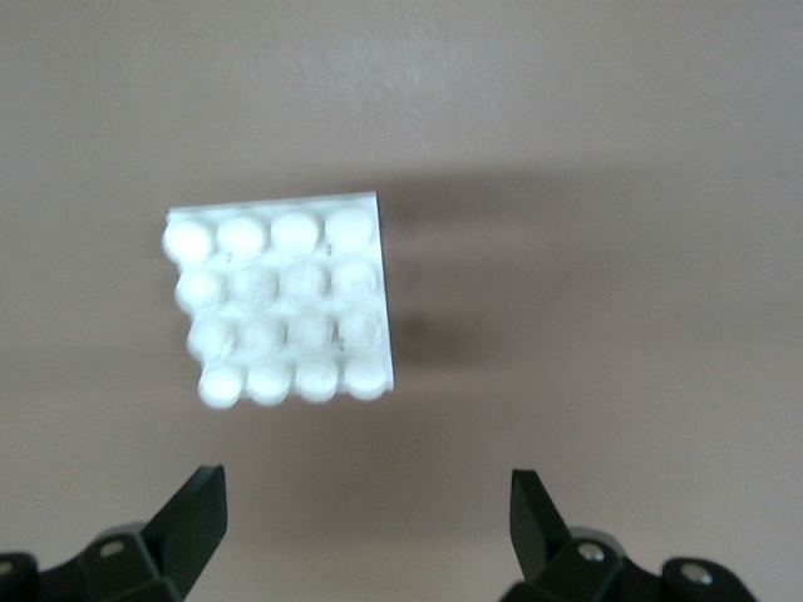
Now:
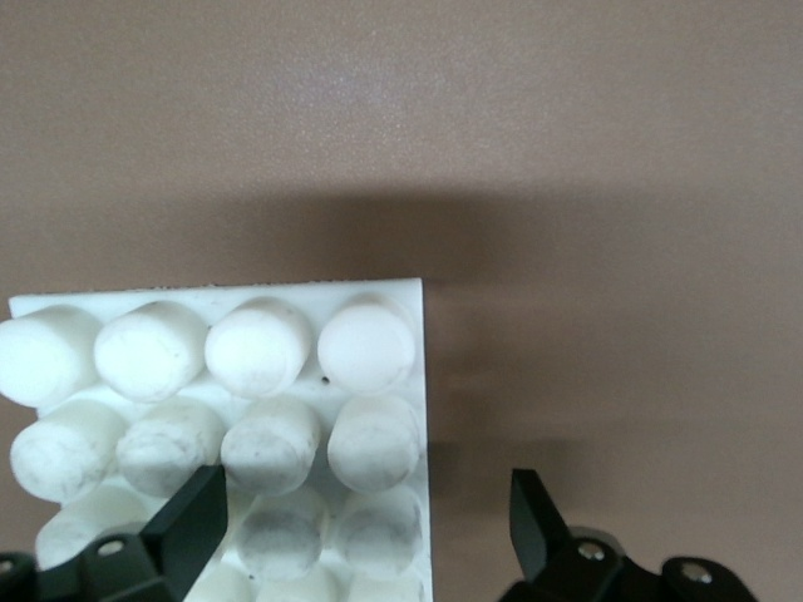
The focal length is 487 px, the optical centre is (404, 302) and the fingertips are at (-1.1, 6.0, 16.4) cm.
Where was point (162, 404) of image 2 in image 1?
[250, 262]
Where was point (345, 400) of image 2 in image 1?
[339, 258]
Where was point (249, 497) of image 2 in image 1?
[294, 310]
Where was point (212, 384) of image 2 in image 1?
[274, 250]
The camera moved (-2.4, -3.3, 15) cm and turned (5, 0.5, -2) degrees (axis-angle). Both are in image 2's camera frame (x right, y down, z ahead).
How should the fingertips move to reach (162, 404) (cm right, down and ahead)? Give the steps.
Same point in image 1: (250, 262)
Lens distortion: small
Corrected for the turn = (250, 262) rotated by (-5, -0.5, 2) degrees = (247, 299)
Parallax in y = 299 - 404 = -105 px
Pixels from centre = 299 - 302 = -3 px
Depth = (focal length · move down - pixels from centre · move ahead) / parallax = (487 · (-3.3) - (-3) · 15) / (-105) = (-1607.1 - (-45)) / (-105) = -1562.1 / (-105) = 14.9 cm
Right of the camera = (x - centre x) · depth / focal length = (162 - 404) · 14.9 / 487 = -7.4 cm
Down from the camera = (y - centre y) · depth / focal length = (404 - 302) · 14.9 / 487 = 3.1 cm
Offset = (right, down, depth) - fingertips = (-7.4, 3.1, 14.9) - (-1.1, 6.0, 16.4) = (-6.3, -2.9, -1.5) cm
Between the fingers? no
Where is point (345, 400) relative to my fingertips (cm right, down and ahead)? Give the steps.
Same point in image 1: (339, 258)
Lens distortion: small
Corrected for the turn = (339, 258) rotated by (-5, -0.5, 2) degrees = (336, 298)
Parallax in y = 298 - 400 = -102 px
Pixels from centre = 298 - 302 = -4 px
Depth = (focal length · move down - pixels from centre · move ahead) / parallax = (487 · (-3.3) - (-4) · 15) / (-102) = (-1607.1 - (-60)) / (-102) = -1547.1 / (-102) = 15.2 cm
Right of the camera = (x - centre x) · depth / focal length = (345 - 404) · 15.2 / 487 = -1.8 cm
Down from the camera = (y - centre y) · depth / focal length = (400 - 302) · 15.2 / 487 = 3.1 cm
Offset = (right, down, depth) - fingertips = (-1.8, 3.1, 15.2) - (-1.1, 6.0, 16.4) = (-0.7, -2.9, -1.2) cm
Between the fingers? no
